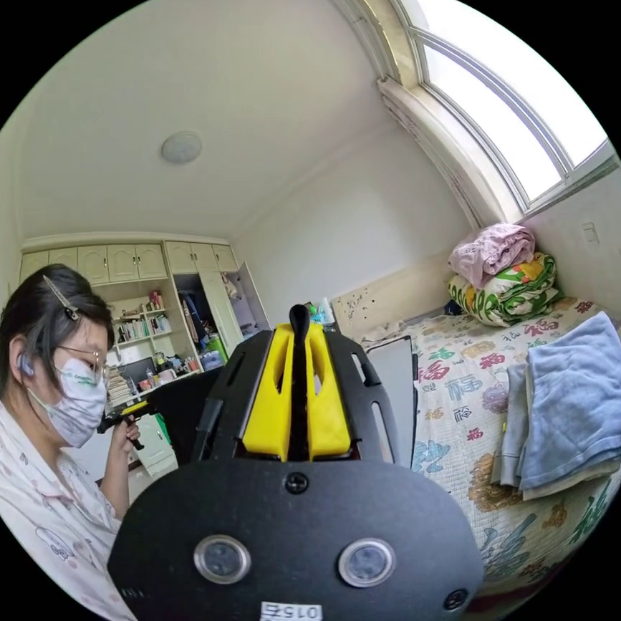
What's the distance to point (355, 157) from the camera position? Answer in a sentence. It's 3.14 m away.
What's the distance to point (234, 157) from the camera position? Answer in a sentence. It's 2.59 m away.
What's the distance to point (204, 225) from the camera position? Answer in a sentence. It's 3.83 m away.
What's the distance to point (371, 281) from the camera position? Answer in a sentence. It's 3.35 m away.
